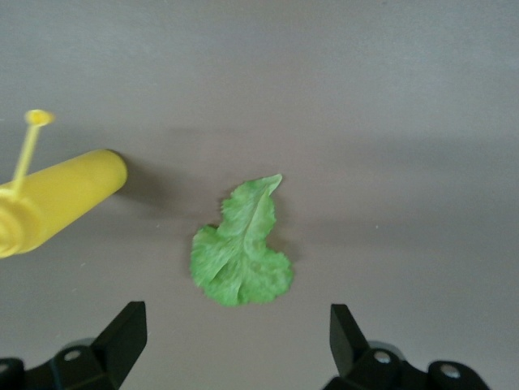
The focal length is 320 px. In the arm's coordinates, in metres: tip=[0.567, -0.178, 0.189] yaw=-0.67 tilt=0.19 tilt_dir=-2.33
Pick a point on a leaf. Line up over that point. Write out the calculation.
Leaf: at (238, 271)
Spot straight below the gripper: (252, 202)
Gap right in the picture ≈ -0.018 m
Gap up in the picture ≈ -0.086 m
Picture right, in the arm's axes = (cos(yaw), sin(yaw)) = (cos(-0.67), sin(-0.67)) = (0.784, -0.621)
Picture up, in the arm's axes = (-sin(yaw), cos(yaw)) = (0.621, 0.784)
Move = gap right × picture right + gap up × picture up = -0.018 × (0.784, -0.621) + (-0.086) × (0.621, 0.784) = (-0.068, -0.056) m
Goal = tip + move = (0.567, -0.178) + (-0.068, -0.056) = (0.499, -0.234) m
Length of the move = √((-0.068)² + (-0.056)²) = 0.088 m
Lined up to begin with (within 0.02 m)? 0.088 ≥ 0.02, so no
